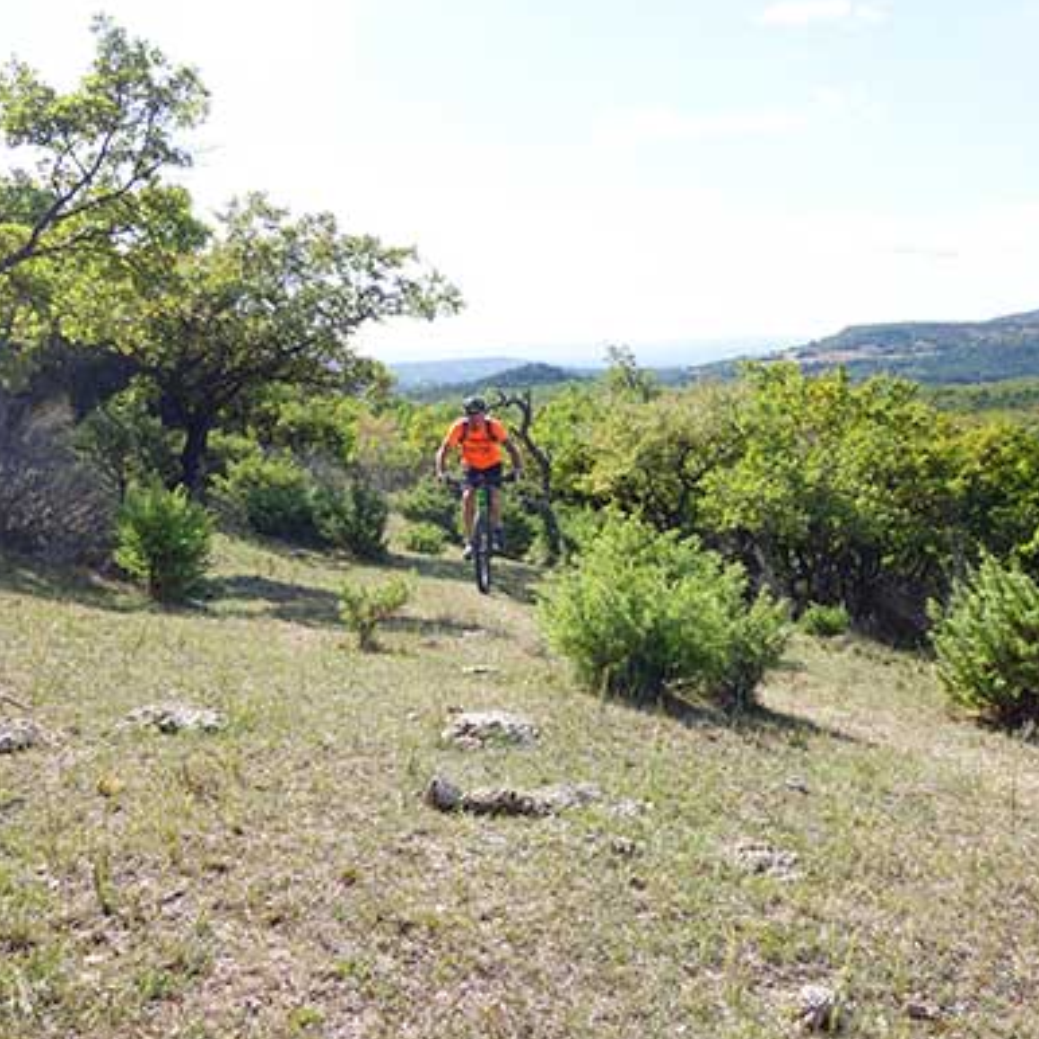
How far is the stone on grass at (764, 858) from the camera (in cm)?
451.2
